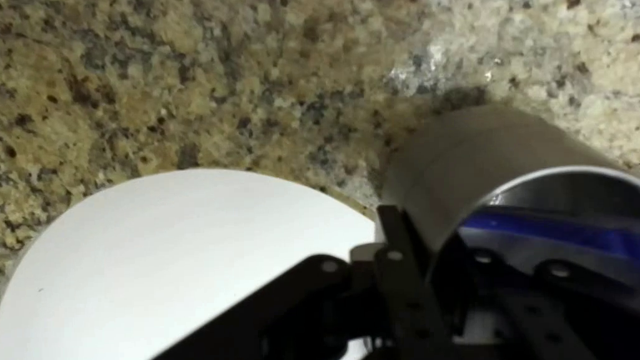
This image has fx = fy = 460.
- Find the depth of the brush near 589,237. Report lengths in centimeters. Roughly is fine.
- Around 16 centimeters.
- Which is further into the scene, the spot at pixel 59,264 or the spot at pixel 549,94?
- The spot at pixel 59,264.
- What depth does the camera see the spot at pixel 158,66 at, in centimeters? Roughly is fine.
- Around 22 centimeters.
